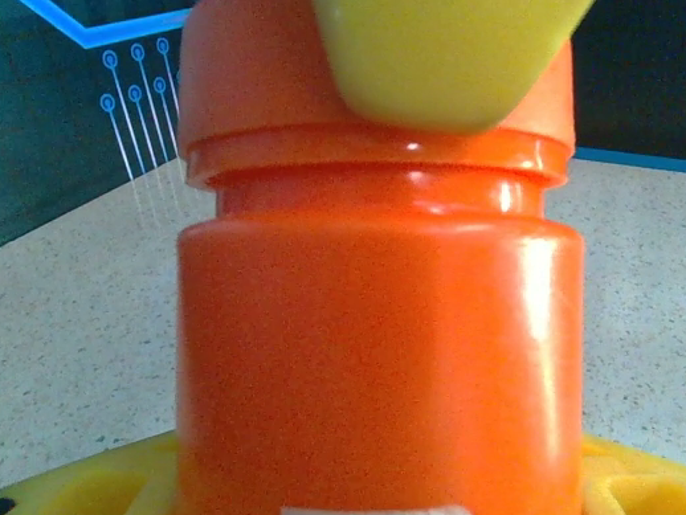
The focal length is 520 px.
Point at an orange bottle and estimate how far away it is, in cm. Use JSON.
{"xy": [379, 289], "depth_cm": 4.4}
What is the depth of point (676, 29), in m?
0.535
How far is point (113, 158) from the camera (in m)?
0.547
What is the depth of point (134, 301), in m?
0.380
